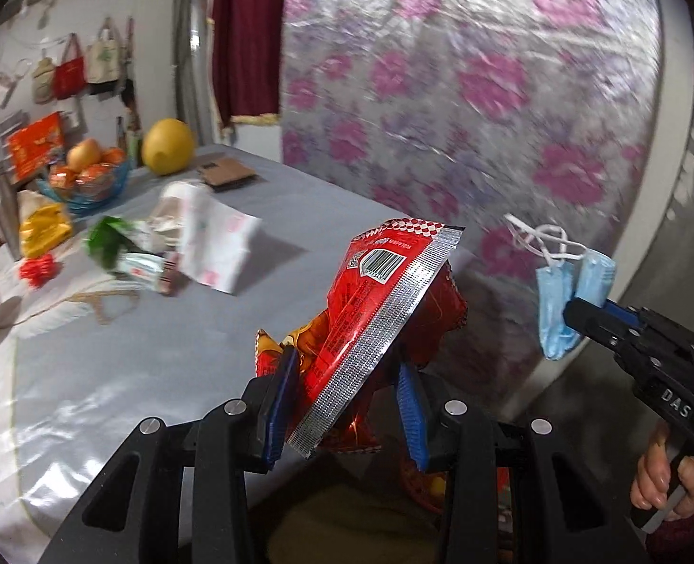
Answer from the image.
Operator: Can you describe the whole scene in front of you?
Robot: A grey-covered table holds a bowl of fruit, a large yellow round fruit and some crumpled wrappers and packaging, with bags hanging on the wall behind it. A silvery sheet with pink flowers and a dark red curtain hang in the background. In the foreground, a black gripper holds a shiny red wrapper, and on the right a hand is near another black tool with blue face masks at its tip.
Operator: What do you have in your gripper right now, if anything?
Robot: I'm holding a crumpled red and silver wrapper.
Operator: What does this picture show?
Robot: It shows a gripper with a shiny red wrapper beside a cluttered grey table, with a floral sheet hanging behind and blue face masks held by a second tool on the right.
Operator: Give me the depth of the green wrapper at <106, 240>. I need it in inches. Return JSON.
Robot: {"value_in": 9.6}
